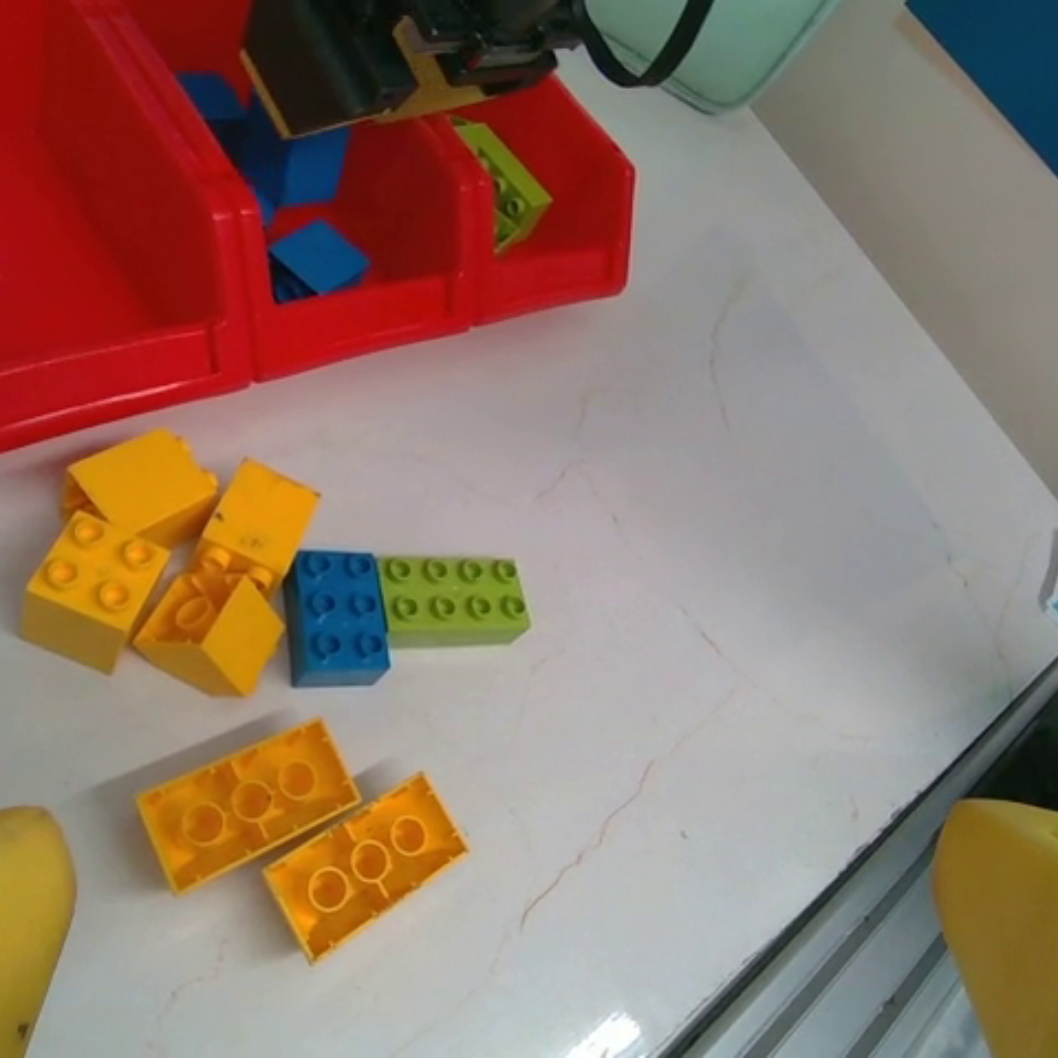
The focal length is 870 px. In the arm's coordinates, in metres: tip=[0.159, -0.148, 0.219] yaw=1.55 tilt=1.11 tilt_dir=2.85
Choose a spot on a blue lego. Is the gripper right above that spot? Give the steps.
Blue lego: at (338, 616)
Going straight down, the gripper lands at: (168, 1013)
Gap right in the image ≈ 0.033 m
Gap up in the image ≈ 0.128 m
Image right, in the arm's axes = (cos(yaw), sin(yaw)) = (cos(1.55), sin(1.55)) = (0.021, 1.000)
Image up, in the arm's axes = (-sin(yaw), cos(yaw)) = (-1.000, 0.021)
Move = gap right × image right + gap up × image up = 0.033 × (0.021, 1.000) + 0.128 × (-1.000, 0.021) = (-0.127, 0.036) m
Target = tip + move = (0.159, -0.148) + (-0.127, 0.036) = (0.032, -0.112) m
Distance to move = √((-0.127)² + 0.036²) = 0.132 m
Lined up (within 0.02 m)? 0.132 ≥ 0.02, so no
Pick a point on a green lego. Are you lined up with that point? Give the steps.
Green lego: at (452, 598)
Going straight down, the gripper lands at: (168, 1013)
Gap right in the image ≈ 0.079 m
Gap up in the image ≈ 0.146 m
Image right, in the arm's axes = (cos(yaw), sin(yaw)) = (cos(1.55), sin(1.55)) = (0.021, 1.000)
Image up, in the arm's axes = (-sin(yaw), cos(yaw)) = (-1.000, 0.021)
Move = gap right × image right + gap up × image up = 0.079 × (0.021, 1.000) + 0.146 × (-1.000, 0.021) = (-0.144, 0.082) m
Target = tip + move = (0.159, -0.148) + (-0.144, 0.082) = (0.015, -0.066) m
Distance to move = √((-0.144)² + 0.082²) = 0.166 m
Lined up (within 0.02 m)? 0.166 ≥ 0.02, so no
